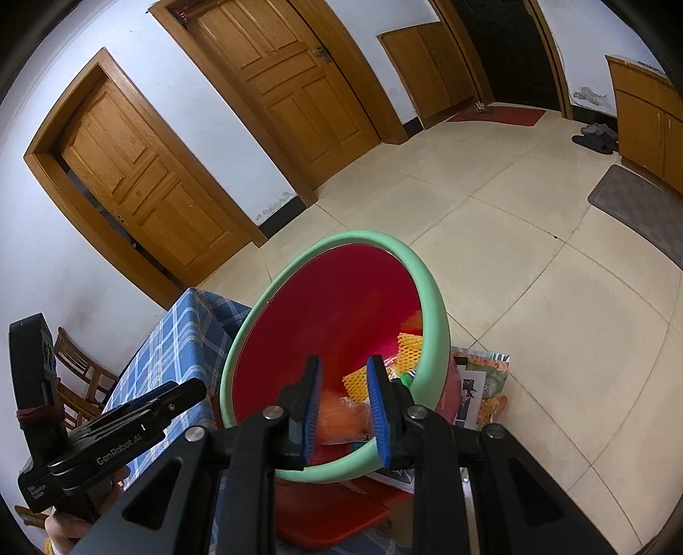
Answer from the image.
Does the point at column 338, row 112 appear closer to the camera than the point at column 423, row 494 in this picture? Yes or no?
no
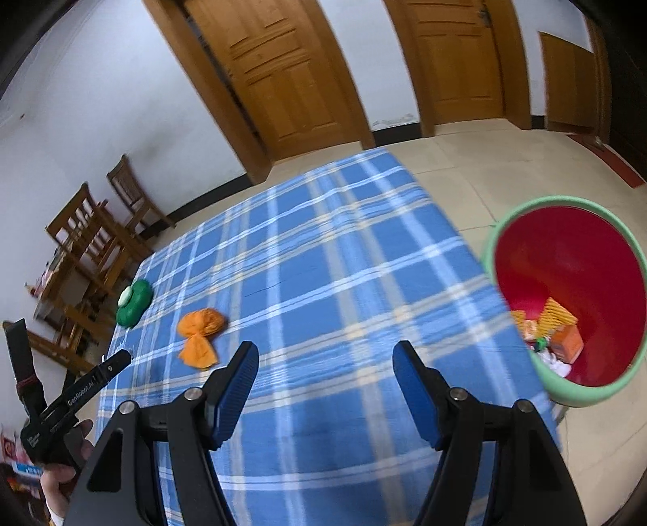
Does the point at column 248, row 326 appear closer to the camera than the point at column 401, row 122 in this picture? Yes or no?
yes
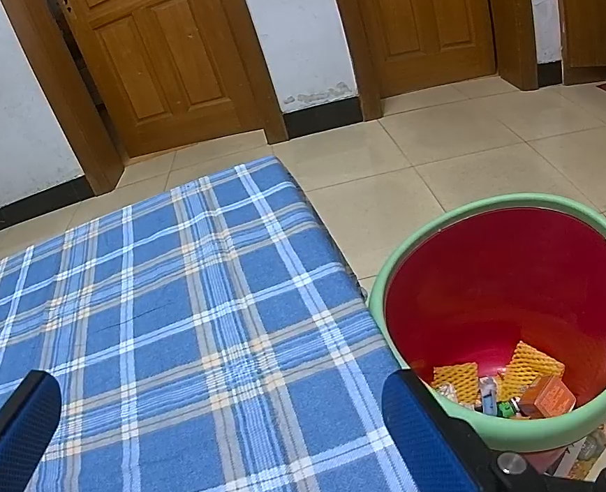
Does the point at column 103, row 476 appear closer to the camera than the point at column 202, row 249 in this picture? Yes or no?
yes
